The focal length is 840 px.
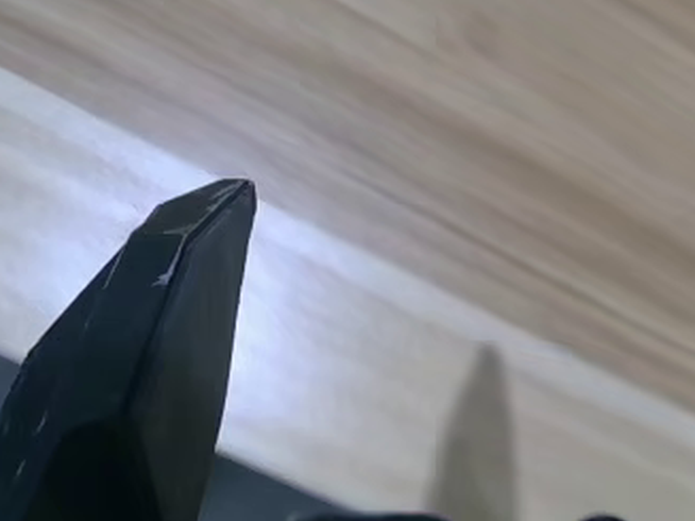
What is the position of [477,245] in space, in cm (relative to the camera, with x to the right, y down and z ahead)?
(3.2, -0.4, 20.8)

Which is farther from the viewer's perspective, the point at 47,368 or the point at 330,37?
the point at 330,37

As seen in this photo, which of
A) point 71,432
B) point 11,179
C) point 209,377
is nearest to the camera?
point 71,432

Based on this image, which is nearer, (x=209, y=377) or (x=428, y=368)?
(x=209, y=377)

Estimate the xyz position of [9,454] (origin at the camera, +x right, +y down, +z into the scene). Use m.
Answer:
(-0.028, 0.016, 0.074)

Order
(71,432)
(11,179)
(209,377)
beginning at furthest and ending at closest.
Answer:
(11,179), (209,377), (71,432)

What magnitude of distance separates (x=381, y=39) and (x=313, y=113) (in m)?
0.03

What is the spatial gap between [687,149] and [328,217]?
10.5cm

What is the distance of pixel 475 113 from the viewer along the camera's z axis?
0.706ft

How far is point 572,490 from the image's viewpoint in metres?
0.20

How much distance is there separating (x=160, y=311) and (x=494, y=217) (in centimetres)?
13.5

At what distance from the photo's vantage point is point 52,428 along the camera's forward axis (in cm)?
7.5

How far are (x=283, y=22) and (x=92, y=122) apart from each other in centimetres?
5.2

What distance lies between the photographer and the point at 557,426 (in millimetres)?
203

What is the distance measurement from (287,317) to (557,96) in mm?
94

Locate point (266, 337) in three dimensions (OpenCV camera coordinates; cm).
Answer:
(-1.8, 1.6, 19.5)

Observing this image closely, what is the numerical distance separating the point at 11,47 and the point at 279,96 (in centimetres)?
6.0

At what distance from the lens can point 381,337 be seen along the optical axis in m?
0.20

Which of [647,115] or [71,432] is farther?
[647,115]

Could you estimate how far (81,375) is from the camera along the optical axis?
80mm

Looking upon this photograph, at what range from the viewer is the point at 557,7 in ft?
0.75

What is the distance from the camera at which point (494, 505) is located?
196 mm

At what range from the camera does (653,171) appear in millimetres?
224
